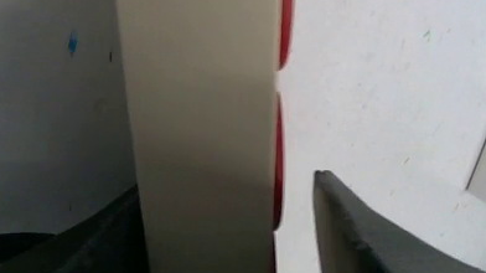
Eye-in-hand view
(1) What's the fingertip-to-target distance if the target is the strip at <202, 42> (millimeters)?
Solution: 74
